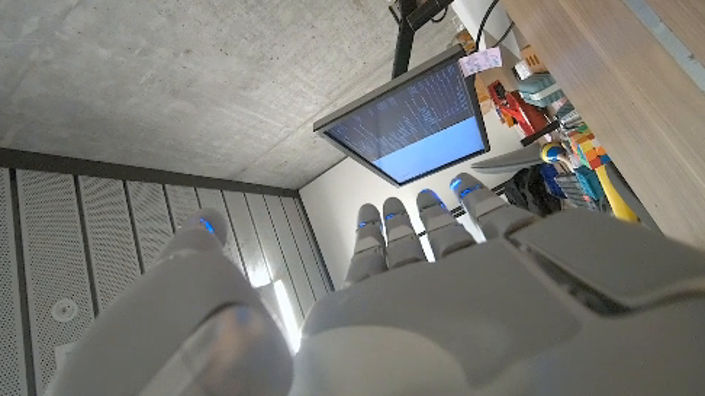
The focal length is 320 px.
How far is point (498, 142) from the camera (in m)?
2.107
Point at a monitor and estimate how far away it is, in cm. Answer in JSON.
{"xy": [408, 129], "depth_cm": 88.3}
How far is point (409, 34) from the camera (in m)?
0.908
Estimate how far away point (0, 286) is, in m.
1.047
